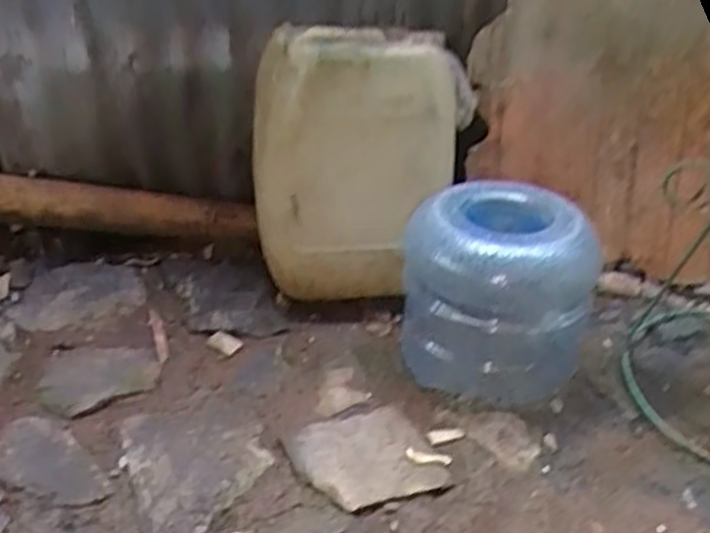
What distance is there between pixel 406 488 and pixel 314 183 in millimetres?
427

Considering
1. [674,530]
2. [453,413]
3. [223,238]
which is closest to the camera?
[674,530]

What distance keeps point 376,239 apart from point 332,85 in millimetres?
238

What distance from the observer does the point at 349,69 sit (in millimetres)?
1022

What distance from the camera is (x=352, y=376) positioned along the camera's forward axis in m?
1.07

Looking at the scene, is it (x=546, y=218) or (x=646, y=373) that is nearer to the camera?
(x=546, y=218)

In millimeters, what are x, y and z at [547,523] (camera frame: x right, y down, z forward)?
(229, 306, 898)

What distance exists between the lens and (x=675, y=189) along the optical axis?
126.8cm

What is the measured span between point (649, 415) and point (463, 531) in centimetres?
33.0

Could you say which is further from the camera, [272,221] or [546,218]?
[272,221]

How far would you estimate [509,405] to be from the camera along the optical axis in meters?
1.01

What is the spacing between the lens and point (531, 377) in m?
1.01

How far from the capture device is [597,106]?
3.983 ft

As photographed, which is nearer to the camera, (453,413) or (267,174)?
(453,413)

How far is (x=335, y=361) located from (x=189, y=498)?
30.8 centimetres

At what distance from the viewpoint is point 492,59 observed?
1.21m

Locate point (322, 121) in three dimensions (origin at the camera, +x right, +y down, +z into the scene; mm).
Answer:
(-45, -199, 1047)

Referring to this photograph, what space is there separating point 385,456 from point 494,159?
54.0 cm

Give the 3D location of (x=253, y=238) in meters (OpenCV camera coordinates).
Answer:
(-0.167, -0.047, 1.250)

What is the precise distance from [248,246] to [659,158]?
0.69 m

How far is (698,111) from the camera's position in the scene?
4.038 feet

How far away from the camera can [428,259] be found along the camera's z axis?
38.41 inches

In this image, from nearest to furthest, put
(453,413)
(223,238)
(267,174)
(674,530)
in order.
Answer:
(674,530)
(453,413)
(267,174)
(223,238)
